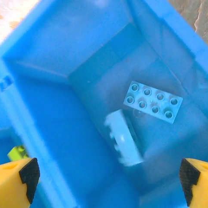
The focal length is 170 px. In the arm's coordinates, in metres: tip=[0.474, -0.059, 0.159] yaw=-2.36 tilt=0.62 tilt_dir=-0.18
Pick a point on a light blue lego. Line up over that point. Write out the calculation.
Light blue lego: pixel (153, 102)
Spot straight below the gripper: (148, 133)
Offset right in the image ~ 0.008 m
Offset up in the image ~ 0.041 m
Image right, in the arm's axes = (cos(yaw), sin(yaw)) = (cos(-2.36), sin(-2.36)) = (-0.710, -0.704)
Image up, in the arm's axes = (-sin(yaw), cos(yaw)) = (0.704, -0.710)
Move = offset right * image right + offset up * image up = 0.008 * (-0.710, -0.704) + 0.041 * (0.704, -0.710) = (0.023, -0.035) m
New position = tip + move = (0.474, -0.059) + (0.023, -0.035) = (0.497, -0.094) m
Distance to move = sqrt(0.023**2 + (-0.035)**2) = 0.042 m
Already lined up (within 0.02 m)? 0.042 >= 0.02, so no
